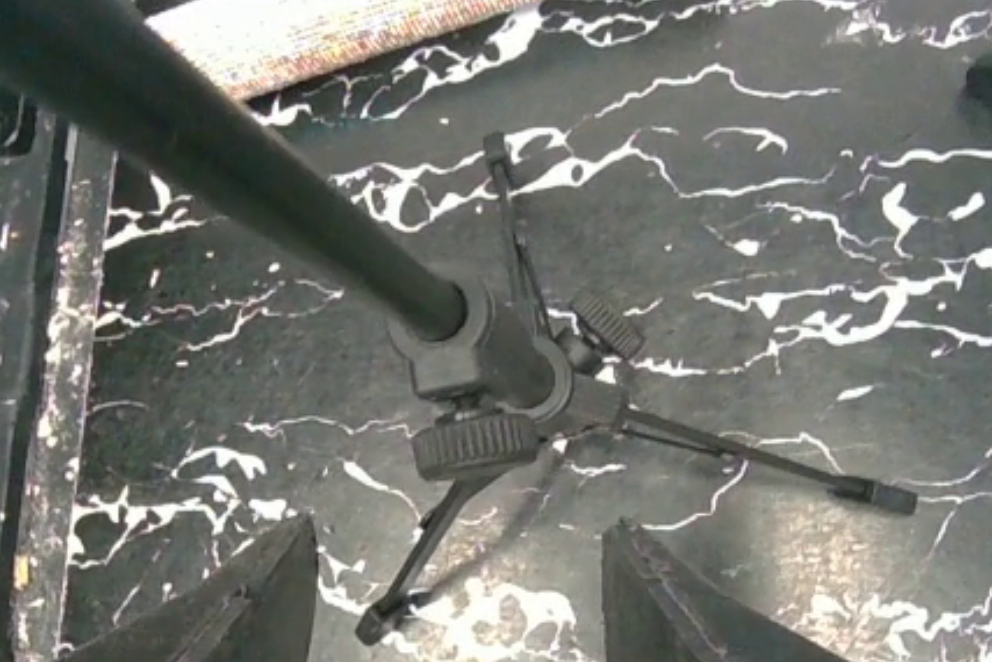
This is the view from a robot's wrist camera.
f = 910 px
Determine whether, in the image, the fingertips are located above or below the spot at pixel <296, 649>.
In the image, the fingertips are above the spot at pixel <296, 649>.

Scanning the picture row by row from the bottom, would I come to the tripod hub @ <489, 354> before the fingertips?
Nope.

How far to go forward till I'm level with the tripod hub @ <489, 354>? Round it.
4 cm in the pointing direction.

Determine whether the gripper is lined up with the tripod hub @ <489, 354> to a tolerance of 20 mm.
yep

